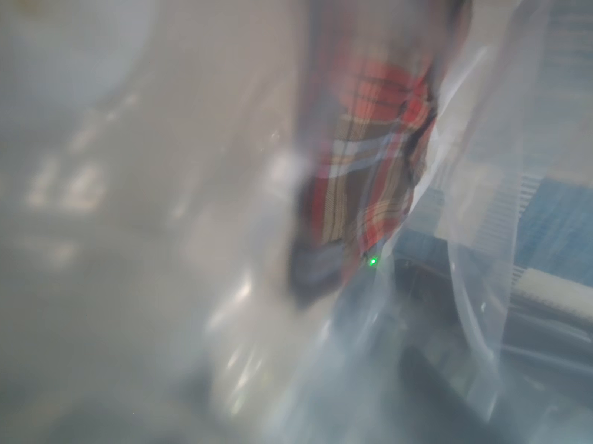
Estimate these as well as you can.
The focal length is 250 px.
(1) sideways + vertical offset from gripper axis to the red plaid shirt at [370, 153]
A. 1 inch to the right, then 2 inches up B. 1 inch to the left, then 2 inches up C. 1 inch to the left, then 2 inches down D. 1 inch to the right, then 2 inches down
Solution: A. 1 inch to the right, then 2 inches up
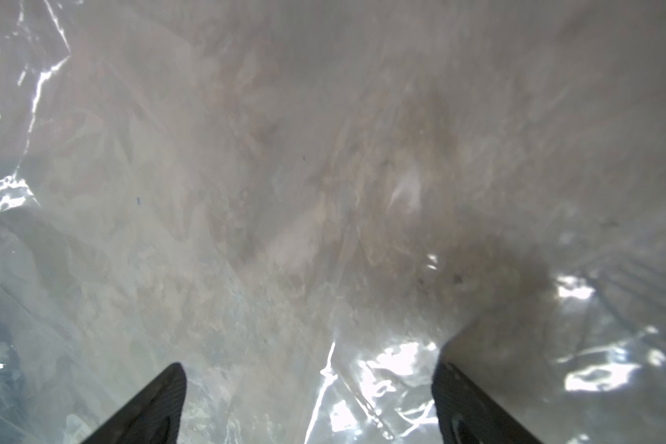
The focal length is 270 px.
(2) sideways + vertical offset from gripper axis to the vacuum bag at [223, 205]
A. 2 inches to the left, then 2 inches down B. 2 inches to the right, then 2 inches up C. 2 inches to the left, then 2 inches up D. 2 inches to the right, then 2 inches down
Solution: C. 2 inches to the left, then 2 inches up
